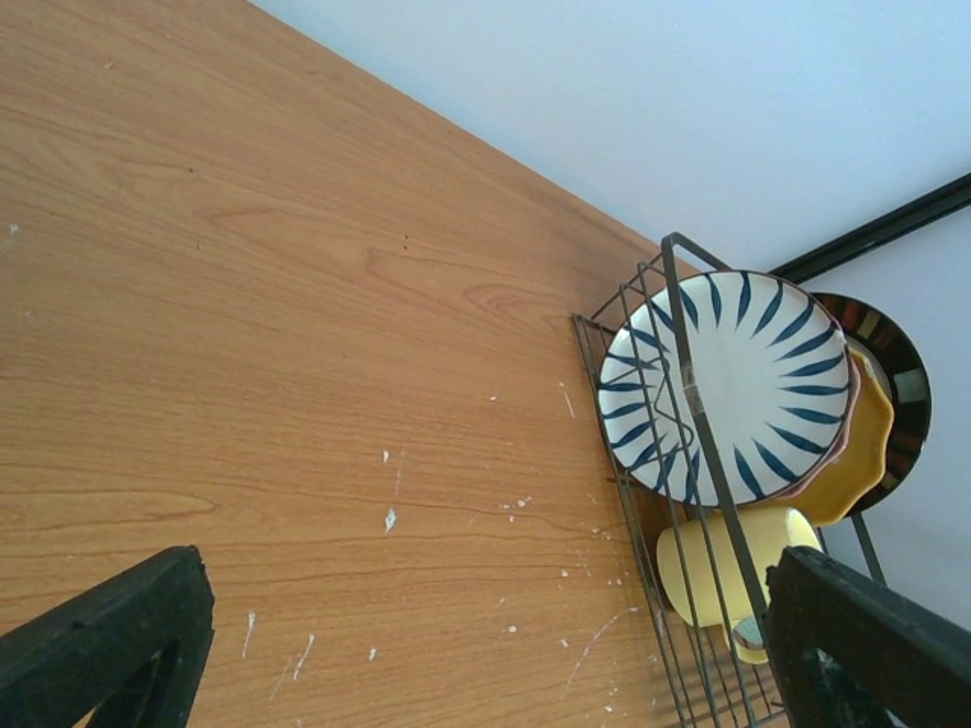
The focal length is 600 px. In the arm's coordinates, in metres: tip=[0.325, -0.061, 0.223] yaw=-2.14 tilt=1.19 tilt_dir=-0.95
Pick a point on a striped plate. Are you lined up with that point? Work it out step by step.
Striped plate: at (769, 360)
Spot straight below the gripper: (112, 687)
Offset right in the picture: about 0.362 m
Offset up in the picture: about 0.247 m
Picture right, in the arm's axes = (cos(yaw), sin(yaw)) = (cos(-2.14), sin(-2.14)) = (-0.539, -0.842)
Picture up, in the arm's axes = (-sin(yaw), cos(yaw)) = (0.842, -0.539)
Move = offset right * picture right + offset up * picture up = 0.362 * (-0.539, -0.842) + 0.247 * (0.842, -0.539) = (0.013, -0.438) m
Goal = tip + move = (0.325, -0.061) + (0.013, -0.438) = (0.338, -0.499) m
Distance to move = sqrt(0.013^2 + (-0.438)^2) = 0.438 m
Lined up (within 0.02 m)? 0.438 >= 0.02, so no
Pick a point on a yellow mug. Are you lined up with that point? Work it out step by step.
Yellow mug: at (769, 530)
Spot straight below the gripper: (112, 687)
Offset right in the picture: about 0.372 m
Offset up in the picture: about 0.122 m
Picture right, in the arm's axes = (cos(yaw), sin(yaw)) = (cos(-2.14), sin(-2.14)) = (-0.539, -0.842)
Picture up, in the arm's axes = (-sin(yaw), cos(yaw)) = (0.842, -0.539)
Move = offset right * picture right + offset up * picture up = 0.372 * (-0.539, -0.842) + 0.122 * (0.842, -0.539) = (-0.098, -0.379) m
Goal = tip + move = (0.325, -0.061) + (-0.098, -0.379) = (0.227, -0.440) m
Distance to move = sqrt((-0.098)^2 + (-0.379)^2) = 0.391 m
Lined up (within 0.02 m)? 0.391 >= 0.02, so no
